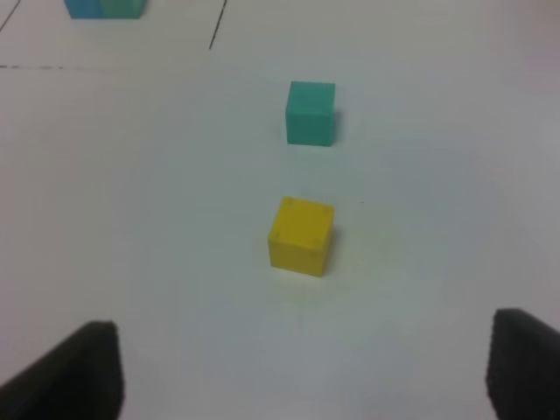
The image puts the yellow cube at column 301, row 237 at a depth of 0.380 m.
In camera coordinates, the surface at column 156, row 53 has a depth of 0.591 m.
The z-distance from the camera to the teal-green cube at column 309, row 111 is 0.460 m.
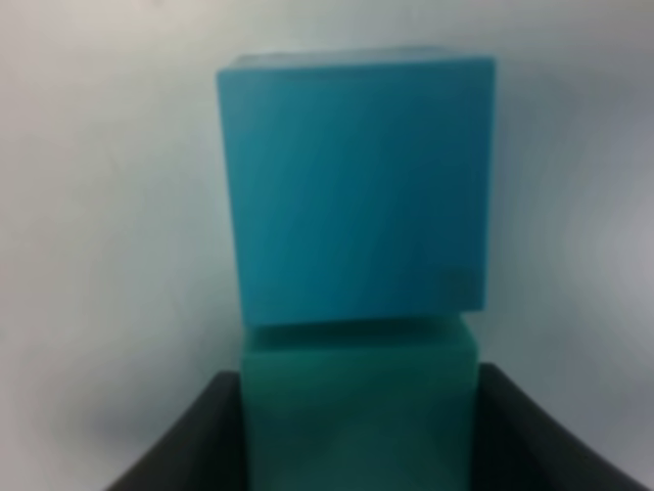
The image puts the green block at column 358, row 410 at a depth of 0.113 m.
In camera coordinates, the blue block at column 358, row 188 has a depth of 0.098 m.
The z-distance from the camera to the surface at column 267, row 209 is 0.099 m.
